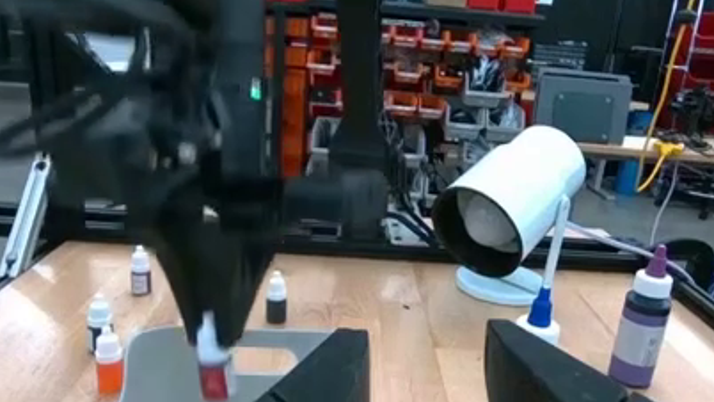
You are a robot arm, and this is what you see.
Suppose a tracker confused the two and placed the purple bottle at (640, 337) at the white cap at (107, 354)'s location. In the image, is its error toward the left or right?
Left
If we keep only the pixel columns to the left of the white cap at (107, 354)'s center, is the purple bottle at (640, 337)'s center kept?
No
